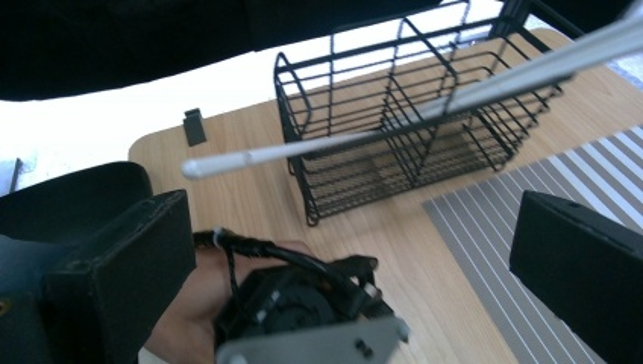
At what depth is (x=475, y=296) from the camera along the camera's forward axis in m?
0.27

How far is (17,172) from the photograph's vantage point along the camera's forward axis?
46.67 inches

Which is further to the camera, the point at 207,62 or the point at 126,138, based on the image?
the point at 126,138

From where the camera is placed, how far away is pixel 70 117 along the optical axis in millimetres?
1319

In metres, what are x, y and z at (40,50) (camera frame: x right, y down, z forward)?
(-0.786, -0.366, 0.917)

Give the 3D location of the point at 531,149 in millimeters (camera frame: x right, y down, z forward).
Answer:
(227, -35, 353)

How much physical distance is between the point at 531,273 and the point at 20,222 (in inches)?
15.68

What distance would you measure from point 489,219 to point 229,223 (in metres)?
0.24

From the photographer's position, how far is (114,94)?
1.36 meters

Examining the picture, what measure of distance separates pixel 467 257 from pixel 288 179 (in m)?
0.18

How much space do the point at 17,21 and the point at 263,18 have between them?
65.1cm

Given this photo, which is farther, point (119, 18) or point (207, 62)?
point (207, 62)

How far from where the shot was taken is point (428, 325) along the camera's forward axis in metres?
0.26

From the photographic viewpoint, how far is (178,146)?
0.37m

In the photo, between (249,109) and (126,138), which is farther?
(126,138)

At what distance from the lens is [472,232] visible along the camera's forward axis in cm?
30.2

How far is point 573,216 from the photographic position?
0.07 m
